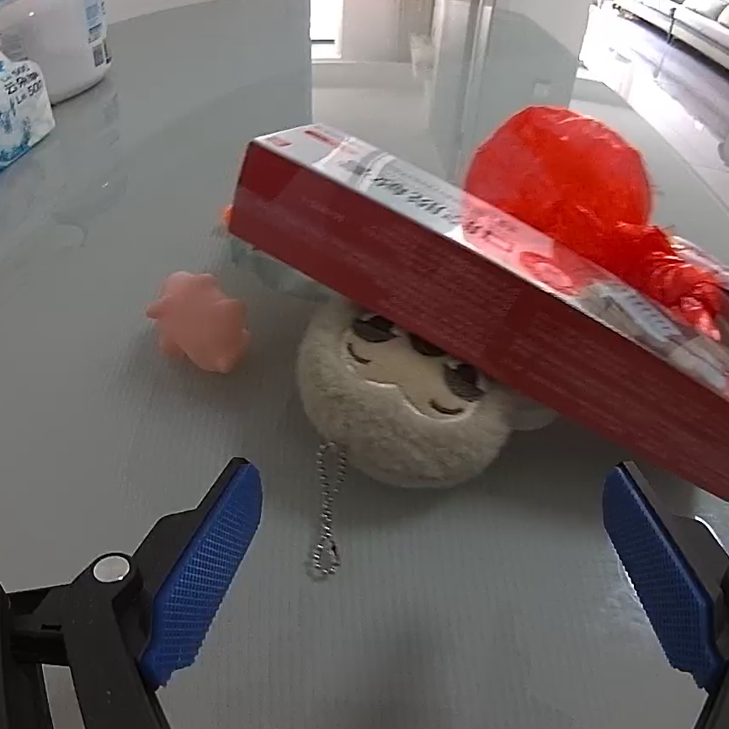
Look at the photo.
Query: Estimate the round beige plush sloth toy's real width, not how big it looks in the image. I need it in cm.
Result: 4.7
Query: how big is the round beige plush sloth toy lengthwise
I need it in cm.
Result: 7.1
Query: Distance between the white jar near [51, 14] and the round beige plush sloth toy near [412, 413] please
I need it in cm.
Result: 57.0
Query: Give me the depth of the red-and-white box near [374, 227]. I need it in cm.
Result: 15.5
